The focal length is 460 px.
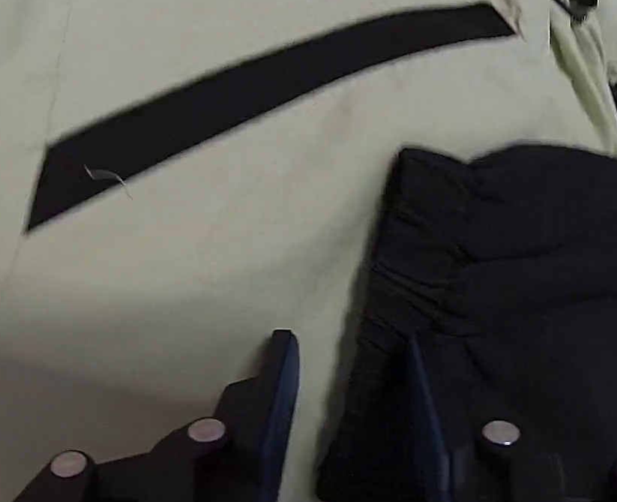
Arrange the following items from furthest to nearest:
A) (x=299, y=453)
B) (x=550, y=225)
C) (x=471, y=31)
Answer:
(x=471, y=31) → (x=550, y=225) → (x=299, y=453)

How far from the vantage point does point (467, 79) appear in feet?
0.568

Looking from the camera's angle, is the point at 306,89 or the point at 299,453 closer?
the point at 299,453

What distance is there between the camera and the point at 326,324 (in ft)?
0.452

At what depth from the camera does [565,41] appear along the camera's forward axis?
202 mm

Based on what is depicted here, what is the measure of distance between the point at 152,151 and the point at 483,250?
112mm

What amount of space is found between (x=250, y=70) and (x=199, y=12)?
38 mm

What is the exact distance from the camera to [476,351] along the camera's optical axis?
0.466 feet

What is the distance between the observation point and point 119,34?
0.491ft

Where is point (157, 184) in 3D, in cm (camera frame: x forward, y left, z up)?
(13.5, 4.6, 2.0)

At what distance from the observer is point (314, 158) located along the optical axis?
0.487 feet

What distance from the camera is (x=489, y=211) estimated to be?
5.86 inches

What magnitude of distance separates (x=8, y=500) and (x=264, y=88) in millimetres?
159

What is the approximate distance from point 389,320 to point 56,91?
134mm

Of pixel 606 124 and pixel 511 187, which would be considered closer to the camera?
pixel 511 187

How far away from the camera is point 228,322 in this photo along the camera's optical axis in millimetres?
131

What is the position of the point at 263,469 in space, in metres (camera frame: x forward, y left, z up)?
(0.076, 0.009, -0.039)

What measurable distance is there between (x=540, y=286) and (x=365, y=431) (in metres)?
0.079

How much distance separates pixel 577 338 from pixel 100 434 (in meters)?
0.161

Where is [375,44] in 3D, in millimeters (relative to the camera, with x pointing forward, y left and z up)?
(170, -26, 82)

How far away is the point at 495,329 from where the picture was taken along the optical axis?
0.144 m

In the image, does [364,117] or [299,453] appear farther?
[364,117]

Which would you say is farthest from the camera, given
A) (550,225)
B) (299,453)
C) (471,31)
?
(471,31)
